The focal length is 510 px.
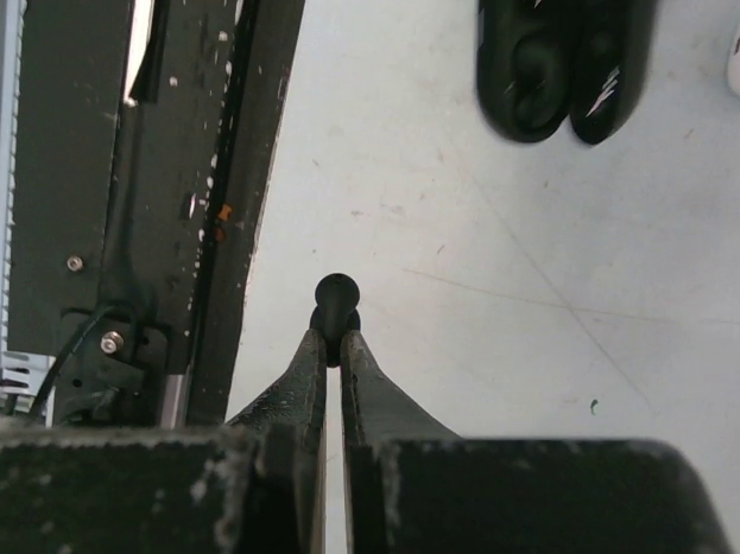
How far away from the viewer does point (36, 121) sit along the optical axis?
28.9 centimetres

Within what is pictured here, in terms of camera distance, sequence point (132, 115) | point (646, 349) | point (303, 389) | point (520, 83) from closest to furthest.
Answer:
point (303, 389), point (520, 83), point (132, 115), point (646, 349)

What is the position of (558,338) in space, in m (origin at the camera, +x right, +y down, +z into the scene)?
(0.127, 0.042, 0.353)

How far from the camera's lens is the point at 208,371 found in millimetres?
349

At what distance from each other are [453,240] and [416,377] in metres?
0.10

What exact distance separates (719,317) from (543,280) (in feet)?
0.41

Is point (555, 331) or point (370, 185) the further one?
point (555, 331)

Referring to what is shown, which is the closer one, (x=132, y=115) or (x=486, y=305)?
(x=132, y=115)

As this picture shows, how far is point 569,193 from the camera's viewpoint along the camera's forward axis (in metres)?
0.33

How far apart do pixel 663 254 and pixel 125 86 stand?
1.149 feet

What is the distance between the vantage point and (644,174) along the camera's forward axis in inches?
12.89

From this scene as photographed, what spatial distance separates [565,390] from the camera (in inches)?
14.32

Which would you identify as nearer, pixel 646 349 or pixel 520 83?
pixel 520 83

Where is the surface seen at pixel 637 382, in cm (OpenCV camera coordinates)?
(18.5, 7.3, 36.5)

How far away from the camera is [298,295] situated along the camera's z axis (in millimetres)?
332

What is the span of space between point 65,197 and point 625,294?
36.3 centimetres

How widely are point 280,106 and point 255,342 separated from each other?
152 millimetres

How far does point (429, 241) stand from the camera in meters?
0.33

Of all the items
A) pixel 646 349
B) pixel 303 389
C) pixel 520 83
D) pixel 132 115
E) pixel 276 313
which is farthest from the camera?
pixel 646 349

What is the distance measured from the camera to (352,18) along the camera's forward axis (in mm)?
292

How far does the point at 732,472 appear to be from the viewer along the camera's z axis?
0.39m

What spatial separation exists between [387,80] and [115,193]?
0.18 m

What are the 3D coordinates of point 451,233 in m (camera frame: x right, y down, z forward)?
(0.051, -0.028, 0.329)
